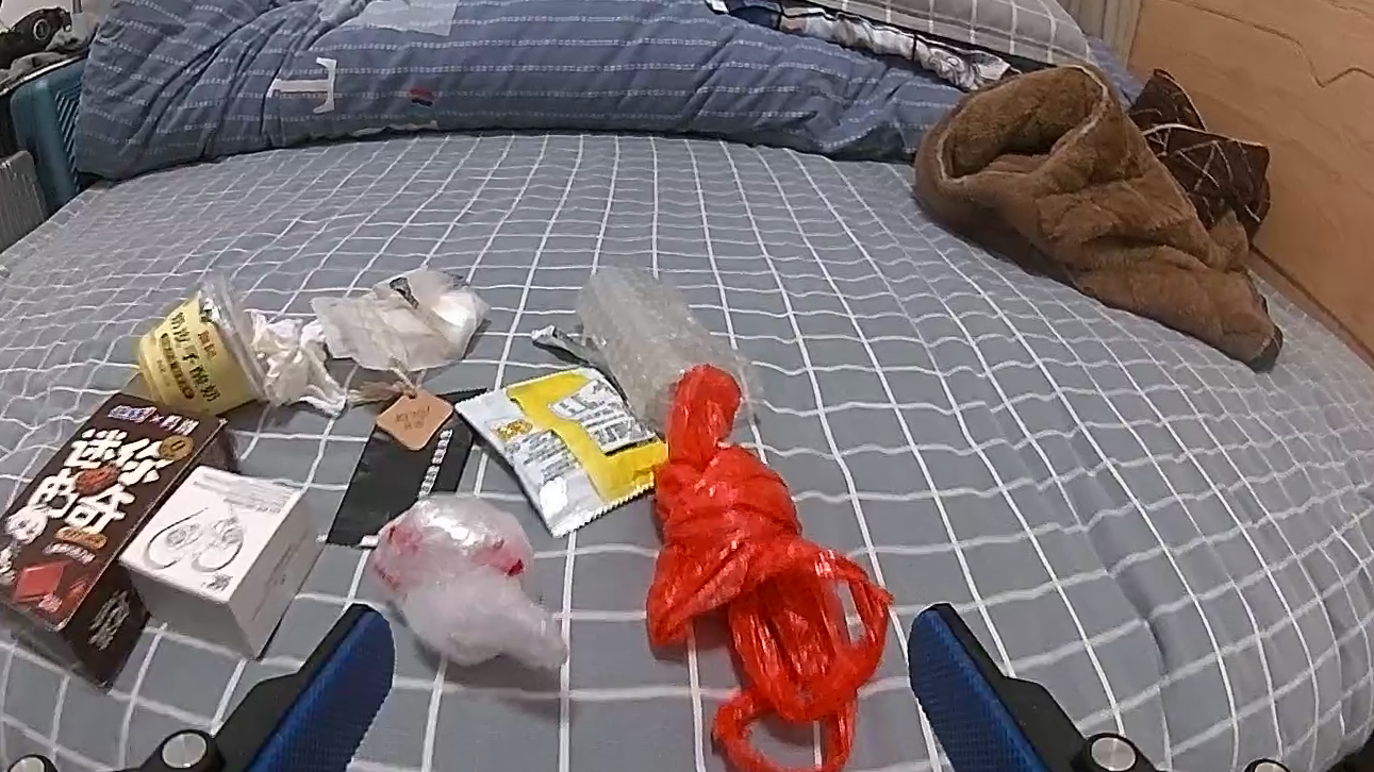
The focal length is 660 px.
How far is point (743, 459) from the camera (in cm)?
28.1
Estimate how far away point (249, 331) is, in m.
0.329
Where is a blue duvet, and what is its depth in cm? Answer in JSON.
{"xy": [450, 51], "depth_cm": 78.0}
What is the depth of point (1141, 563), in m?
0.288
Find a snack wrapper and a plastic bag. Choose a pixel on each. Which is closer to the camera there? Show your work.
Snack wrapper: at (567, 439), depth: about 33.4 cm
Plastic bag: at (754, 563), depth: about 24.2 cm
Depths: 24.2 < 33.4
Closer to the camera: plastic bag
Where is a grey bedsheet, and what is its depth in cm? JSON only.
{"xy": [1014, 423], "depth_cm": 39.0}
